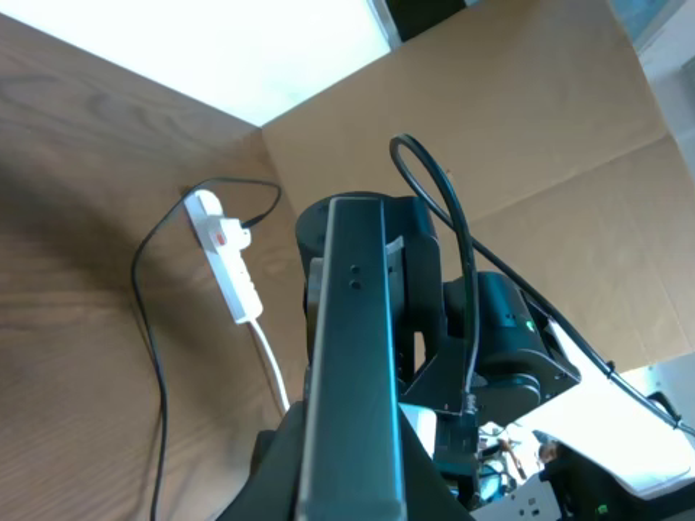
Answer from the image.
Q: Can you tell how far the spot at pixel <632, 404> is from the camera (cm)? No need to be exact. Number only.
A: 30
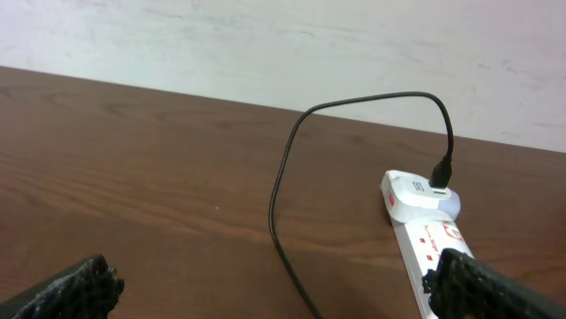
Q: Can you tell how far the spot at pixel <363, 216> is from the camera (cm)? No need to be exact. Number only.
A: 38
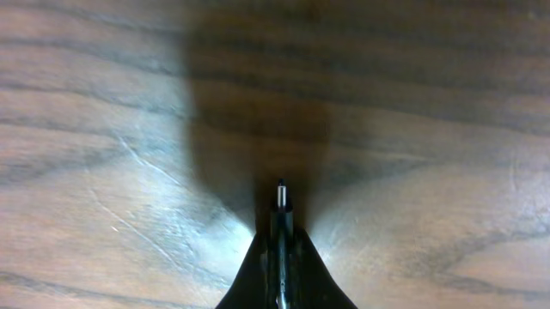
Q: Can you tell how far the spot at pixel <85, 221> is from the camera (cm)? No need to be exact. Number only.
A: 9
